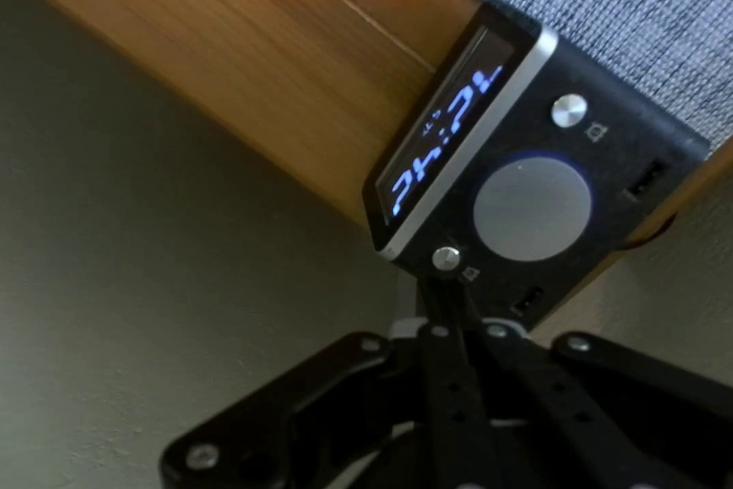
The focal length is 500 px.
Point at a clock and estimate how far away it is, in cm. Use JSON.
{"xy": [518, 170], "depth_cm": 16.8}
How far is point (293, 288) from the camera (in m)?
0.57
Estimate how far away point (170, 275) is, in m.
0.48
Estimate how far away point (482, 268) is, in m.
0.19
